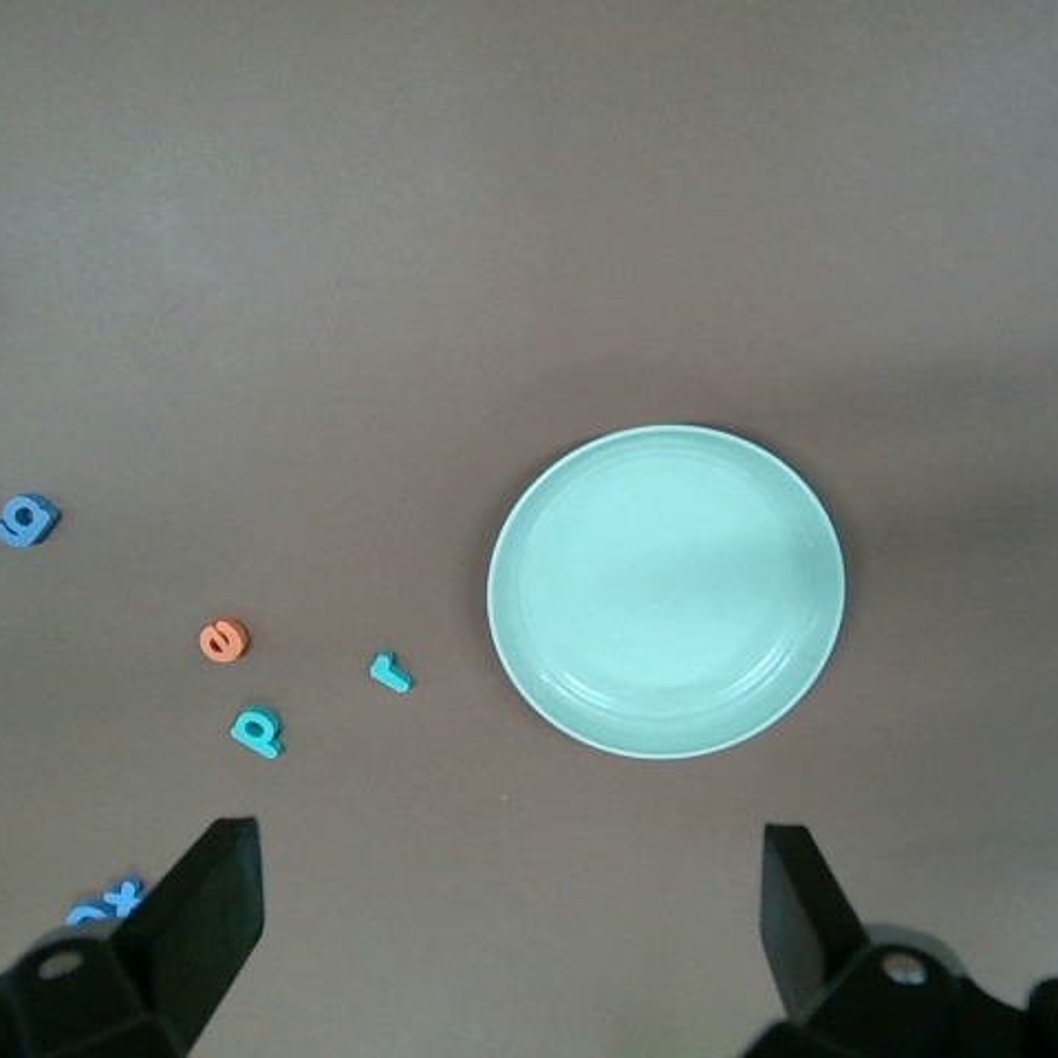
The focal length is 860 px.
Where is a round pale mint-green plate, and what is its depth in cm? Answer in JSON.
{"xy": [666, 578], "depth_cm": 49.5}
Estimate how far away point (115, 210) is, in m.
0.447
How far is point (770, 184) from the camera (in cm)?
43.7
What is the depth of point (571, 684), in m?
0.507
